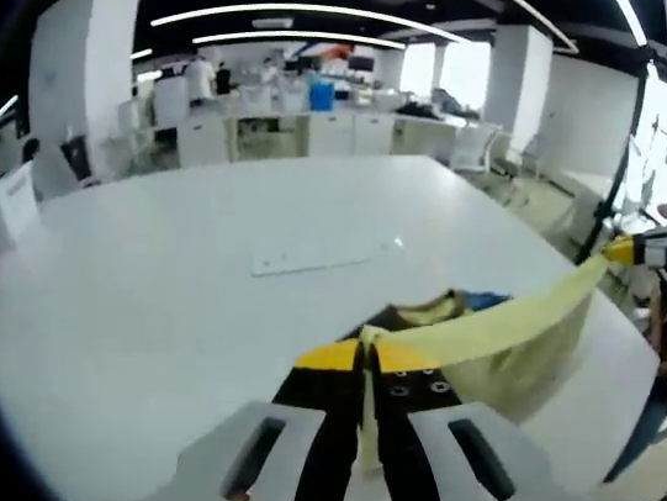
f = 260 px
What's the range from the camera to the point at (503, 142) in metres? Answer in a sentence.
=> The z-distance from the camera to the point at (503, 142) is 2.94 m.
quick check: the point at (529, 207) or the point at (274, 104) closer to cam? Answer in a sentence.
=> In the depth comparison of the point at (529, 207) and the point at (274, 104), the closer one is the point at (274, 104).
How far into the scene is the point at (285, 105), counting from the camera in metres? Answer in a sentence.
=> The depth at the point at (285, 105) is 2.01 m.
